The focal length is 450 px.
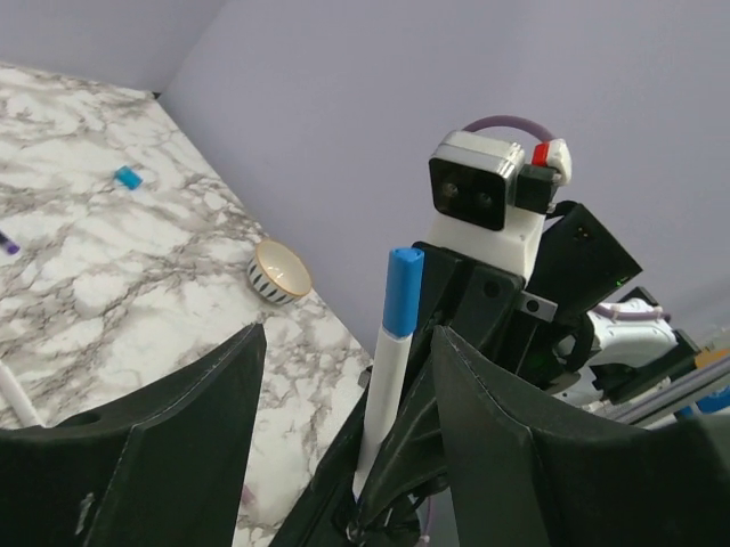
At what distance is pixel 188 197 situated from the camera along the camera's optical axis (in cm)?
74.2

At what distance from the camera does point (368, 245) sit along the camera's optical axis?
2.831 ft

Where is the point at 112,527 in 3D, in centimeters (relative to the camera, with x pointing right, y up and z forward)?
(-3.7, -3.6, 6.4)

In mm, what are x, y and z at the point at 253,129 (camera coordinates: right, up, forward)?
(-224, 294, 874)

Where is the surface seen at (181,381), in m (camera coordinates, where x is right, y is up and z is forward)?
(-0.040, -0.022, 0.095)

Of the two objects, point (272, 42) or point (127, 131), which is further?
point (272, 42)

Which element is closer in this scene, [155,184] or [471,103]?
[155,184]

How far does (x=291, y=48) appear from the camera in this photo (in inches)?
32.10

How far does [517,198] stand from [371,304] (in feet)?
2.242

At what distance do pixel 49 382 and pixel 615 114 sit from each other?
2.685 ft

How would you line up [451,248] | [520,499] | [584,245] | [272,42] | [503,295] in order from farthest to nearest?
1. [272,42]
2. [584,245]
3. [451,248]
4. [503,295]
5. [520,499]

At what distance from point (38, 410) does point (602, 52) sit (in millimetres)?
848

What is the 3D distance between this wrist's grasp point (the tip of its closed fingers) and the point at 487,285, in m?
0.087

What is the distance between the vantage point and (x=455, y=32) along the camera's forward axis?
73.1 centimetres

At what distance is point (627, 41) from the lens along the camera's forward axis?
26.27 inches

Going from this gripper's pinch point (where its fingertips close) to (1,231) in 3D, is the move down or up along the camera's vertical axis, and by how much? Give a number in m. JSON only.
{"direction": "up", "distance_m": 0.067}

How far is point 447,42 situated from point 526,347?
2.201 ft

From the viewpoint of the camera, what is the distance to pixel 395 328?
0.159m

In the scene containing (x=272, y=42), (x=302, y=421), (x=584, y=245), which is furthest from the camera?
(x=272, y=42)

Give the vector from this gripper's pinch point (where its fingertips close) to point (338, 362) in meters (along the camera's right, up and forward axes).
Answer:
(-0.045, -0.124, 0.612)

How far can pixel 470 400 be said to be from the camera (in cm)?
9.3

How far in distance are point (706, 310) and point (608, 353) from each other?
1.533 ft

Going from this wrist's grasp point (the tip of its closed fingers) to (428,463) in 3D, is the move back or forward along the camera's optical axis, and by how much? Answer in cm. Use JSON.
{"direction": "forward", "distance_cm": 4.1}

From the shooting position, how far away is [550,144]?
217mm

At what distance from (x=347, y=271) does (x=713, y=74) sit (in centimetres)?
66.1

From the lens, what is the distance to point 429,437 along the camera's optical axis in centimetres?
19.0
